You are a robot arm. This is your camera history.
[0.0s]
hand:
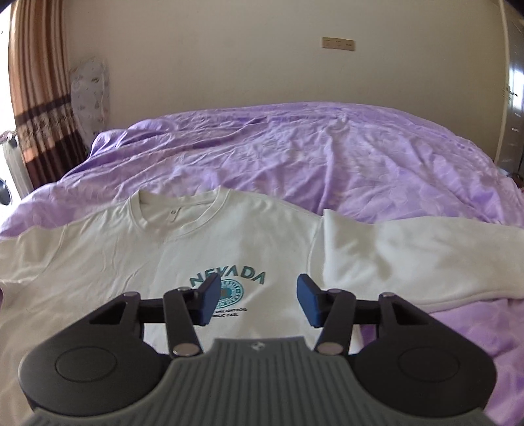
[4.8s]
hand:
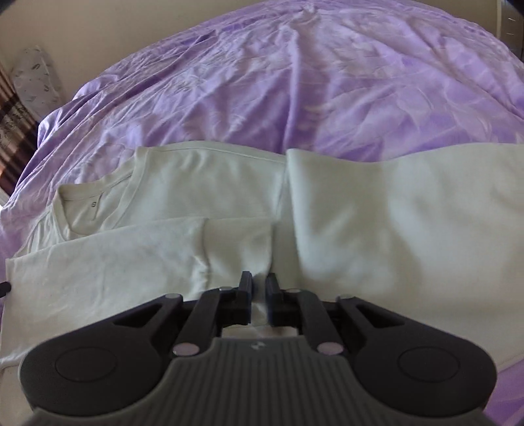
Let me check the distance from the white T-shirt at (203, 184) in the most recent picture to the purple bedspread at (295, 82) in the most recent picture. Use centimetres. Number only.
16.8
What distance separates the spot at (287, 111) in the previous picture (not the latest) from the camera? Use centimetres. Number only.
92.2
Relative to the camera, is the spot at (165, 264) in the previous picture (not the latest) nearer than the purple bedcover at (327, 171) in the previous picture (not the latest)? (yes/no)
Yes
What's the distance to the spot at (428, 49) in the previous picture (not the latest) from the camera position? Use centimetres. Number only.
118.9
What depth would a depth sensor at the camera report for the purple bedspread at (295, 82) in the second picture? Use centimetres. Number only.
26.2
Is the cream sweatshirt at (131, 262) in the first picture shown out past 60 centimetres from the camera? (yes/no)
No
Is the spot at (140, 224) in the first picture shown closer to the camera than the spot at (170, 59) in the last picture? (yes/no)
Yes
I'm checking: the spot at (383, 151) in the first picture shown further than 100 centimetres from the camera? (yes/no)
No
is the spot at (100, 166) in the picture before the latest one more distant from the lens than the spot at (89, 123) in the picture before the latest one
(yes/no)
No
